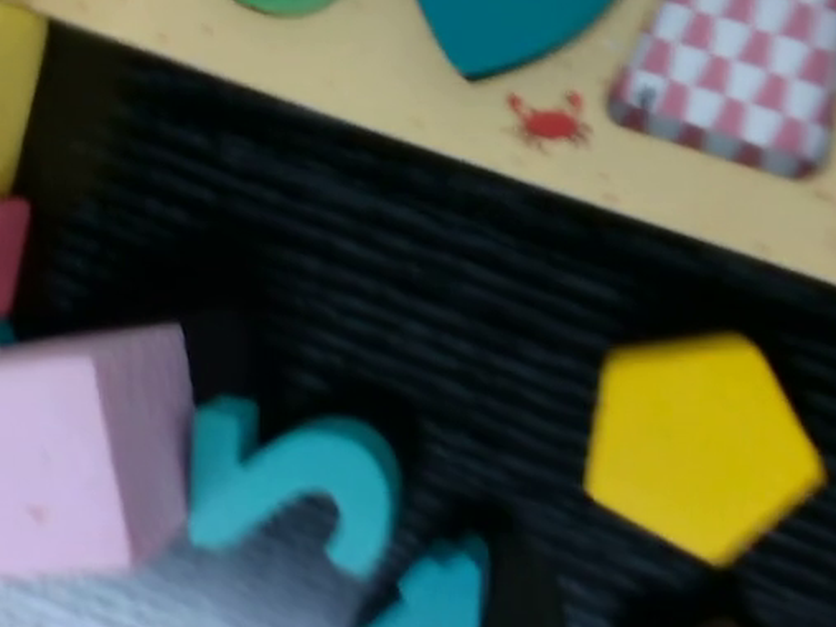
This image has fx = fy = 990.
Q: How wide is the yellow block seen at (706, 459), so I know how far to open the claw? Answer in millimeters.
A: 29 mm wide.
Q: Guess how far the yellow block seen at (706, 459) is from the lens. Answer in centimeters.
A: I'd estimate 13.8 cm.
